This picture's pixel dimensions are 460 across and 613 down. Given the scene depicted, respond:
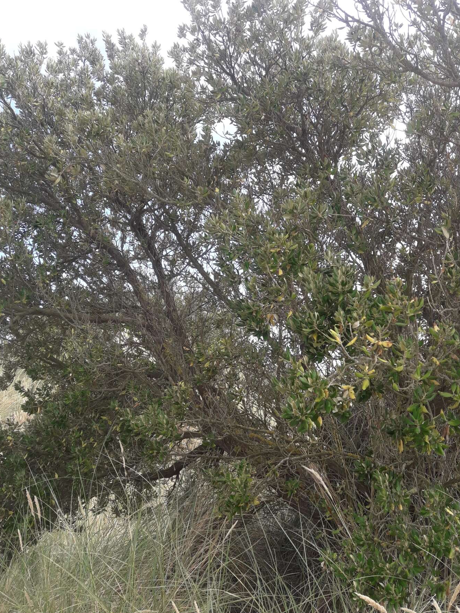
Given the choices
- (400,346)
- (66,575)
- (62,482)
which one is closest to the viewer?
(400,346)

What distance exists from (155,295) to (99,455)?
5.25 ft

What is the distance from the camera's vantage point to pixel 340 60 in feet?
15.7

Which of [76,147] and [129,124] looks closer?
[76,147]

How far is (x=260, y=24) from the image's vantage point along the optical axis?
5152 mm

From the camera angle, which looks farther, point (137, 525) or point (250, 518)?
point (250, 518)

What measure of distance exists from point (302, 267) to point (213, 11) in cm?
294

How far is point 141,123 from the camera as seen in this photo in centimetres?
506

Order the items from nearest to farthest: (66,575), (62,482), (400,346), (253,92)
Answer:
(400,346) → (66,575) → (253,92) → (62,482)

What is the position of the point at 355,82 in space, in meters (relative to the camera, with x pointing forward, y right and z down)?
(4.65, 1.01, -1.81)

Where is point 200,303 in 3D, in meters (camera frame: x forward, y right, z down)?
(5.93, -0.30, -0.03)

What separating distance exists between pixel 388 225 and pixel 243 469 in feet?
6.65

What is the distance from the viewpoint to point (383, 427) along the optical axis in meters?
3.77

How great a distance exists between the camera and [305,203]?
3.78m

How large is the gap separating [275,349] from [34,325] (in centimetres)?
269

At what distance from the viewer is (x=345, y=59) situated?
4.78 meters

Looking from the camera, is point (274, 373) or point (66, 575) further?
point (274, 373)

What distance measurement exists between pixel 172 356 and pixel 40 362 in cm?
175

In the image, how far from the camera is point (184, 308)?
5.79 metres

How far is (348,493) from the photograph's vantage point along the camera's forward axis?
4.30m

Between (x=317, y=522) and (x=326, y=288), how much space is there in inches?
105

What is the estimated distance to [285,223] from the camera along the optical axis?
3934mm

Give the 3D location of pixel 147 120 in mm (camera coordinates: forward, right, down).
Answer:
(4864, -694, -1559)
